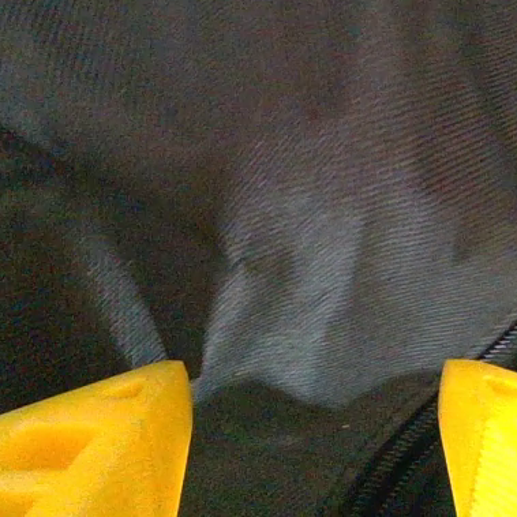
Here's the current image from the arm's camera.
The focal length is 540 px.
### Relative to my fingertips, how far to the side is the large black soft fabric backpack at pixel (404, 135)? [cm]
right by 1.7

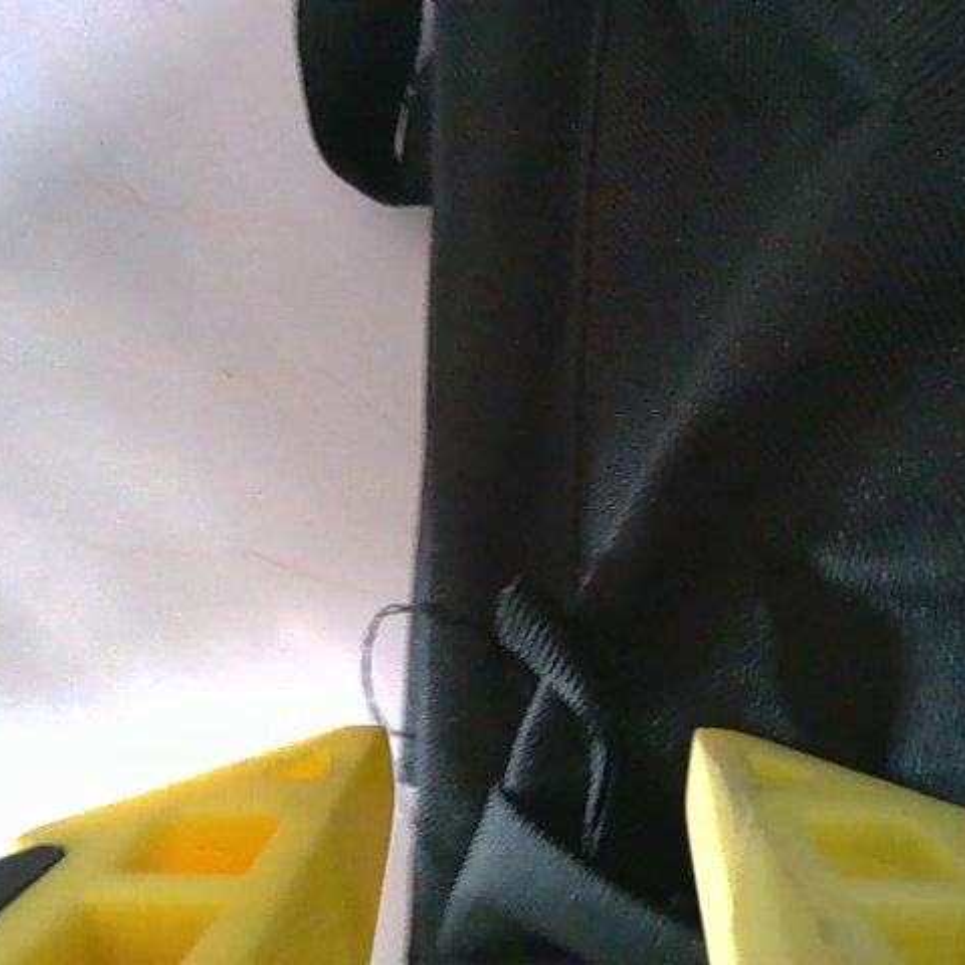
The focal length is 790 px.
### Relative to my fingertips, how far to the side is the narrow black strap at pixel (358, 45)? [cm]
left by 3.7

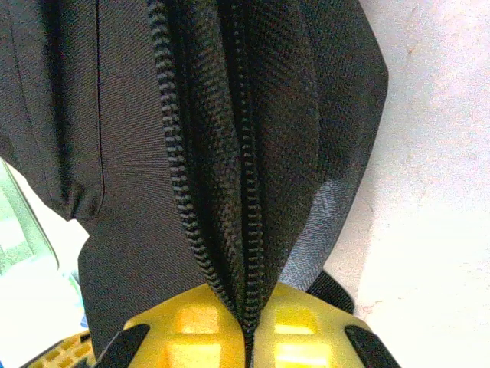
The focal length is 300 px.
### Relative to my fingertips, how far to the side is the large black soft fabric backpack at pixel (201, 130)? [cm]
left by 1.1

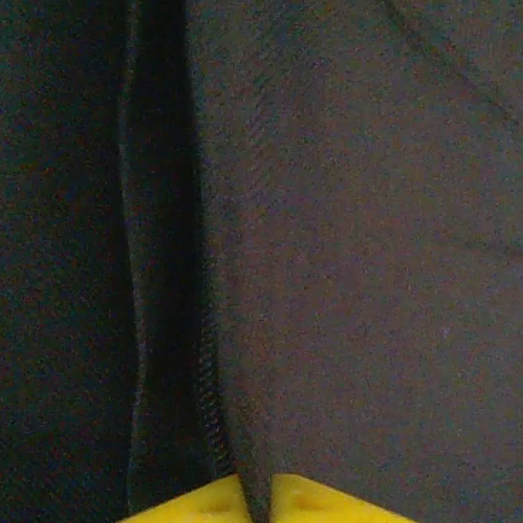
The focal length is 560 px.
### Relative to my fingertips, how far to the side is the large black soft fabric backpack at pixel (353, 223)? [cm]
right by 2.6

